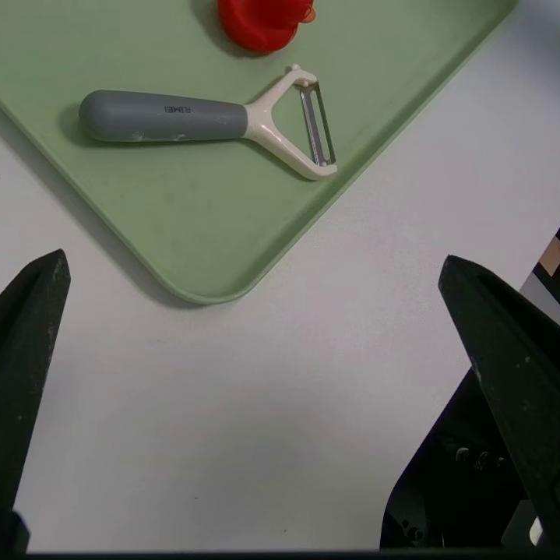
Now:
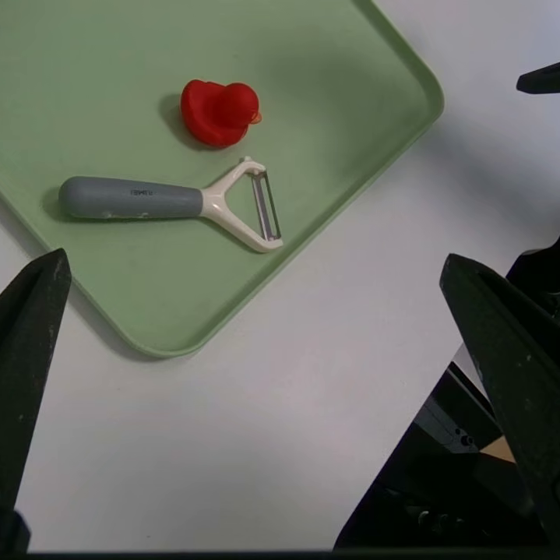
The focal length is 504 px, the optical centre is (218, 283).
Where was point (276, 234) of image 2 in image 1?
[329, 157]
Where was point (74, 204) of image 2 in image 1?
[98, 125]
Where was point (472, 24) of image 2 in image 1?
out of view
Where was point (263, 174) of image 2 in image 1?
[314, 86]
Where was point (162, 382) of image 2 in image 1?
[204, 330]
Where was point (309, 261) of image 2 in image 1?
[366, 188]
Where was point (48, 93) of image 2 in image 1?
out of view
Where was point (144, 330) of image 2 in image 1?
[183, 273]
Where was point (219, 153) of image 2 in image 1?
[263, 60]
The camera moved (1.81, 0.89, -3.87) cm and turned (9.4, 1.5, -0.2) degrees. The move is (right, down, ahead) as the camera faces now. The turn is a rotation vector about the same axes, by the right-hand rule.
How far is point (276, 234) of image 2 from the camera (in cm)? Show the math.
Match in image 1: (329, 157)
Lens distortion: small
Without the rotation = (329, 157) rotated by (-9.4, -1.5, 0.2) degrees = (313, 243)
Disparity in x = 313 − 276 = 37 px
Pixels from centre = 313 − 218 = 95 px
Depth = (focal length × move right − pixels from centre × move ahead) / disparity = (504 × 1.81 − 95 × (-3.87)) / 37 = (912.24 − (-367.65)) / 37 = 1279.89 / 37 = 34.6 cm
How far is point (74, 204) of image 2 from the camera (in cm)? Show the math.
Match in image 1: (98, 125)
Lens distortion: small
Without the rotation = (98, 125) rotated by (-9.4, -1.5, 0.2) degrees = (89, 211)
Disparity in x = 89 − 74 = 15 px
Pixels from centre = 89 − 218 = -129 px
Depth = (focal length × move right − pixels from centre × move ahead) / disparity = (504 × 1.81 − (-129) × (-3.87)) / 15 = (912.24 − 499.23) / 15 = 413.01 / 15 = 27.5 cm
